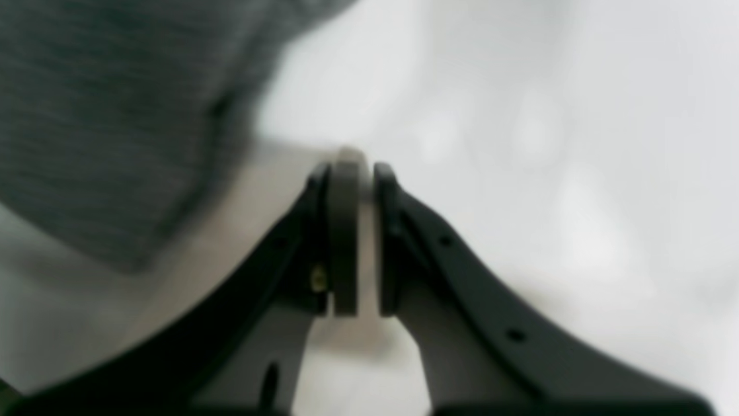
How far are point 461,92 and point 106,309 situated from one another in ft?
0.50

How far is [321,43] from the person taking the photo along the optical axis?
117 mm

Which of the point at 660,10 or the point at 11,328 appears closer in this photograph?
the point at 660,10

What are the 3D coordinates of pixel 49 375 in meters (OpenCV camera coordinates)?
(-0.130, 0.068, 0.143)

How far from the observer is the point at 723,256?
0.346ft

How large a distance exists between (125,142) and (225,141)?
0.04m

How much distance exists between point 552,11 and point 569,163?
0.04m

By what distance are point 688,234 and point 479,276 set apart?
0.08m

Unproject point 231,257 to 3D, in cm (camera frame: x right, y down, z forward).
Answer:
(-4.9, 1.8, 12.9)

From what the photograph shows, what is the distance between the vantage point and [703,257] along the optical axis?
0.11m

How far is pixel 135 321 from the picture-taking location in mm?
136

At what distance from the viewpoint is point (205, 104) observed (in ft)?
0.41

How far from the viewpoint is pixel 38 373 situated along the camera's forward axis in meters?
0.14

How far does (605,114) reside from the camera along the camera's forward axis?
0.347 feet

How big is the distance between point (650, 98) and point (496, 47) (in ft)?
0.15

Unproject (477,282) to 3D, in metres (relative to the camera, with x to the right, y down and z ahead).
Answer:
(0.021, 0.014, 0.070)

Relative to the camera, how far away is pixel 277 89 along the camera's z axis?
121 millimetres

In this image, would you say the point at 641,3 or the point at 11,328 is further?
the point at 11,328

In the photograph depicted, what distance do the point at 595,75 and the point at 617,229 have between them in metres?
0.05

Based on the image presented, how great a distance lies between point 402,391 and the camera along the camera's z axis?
0.12m
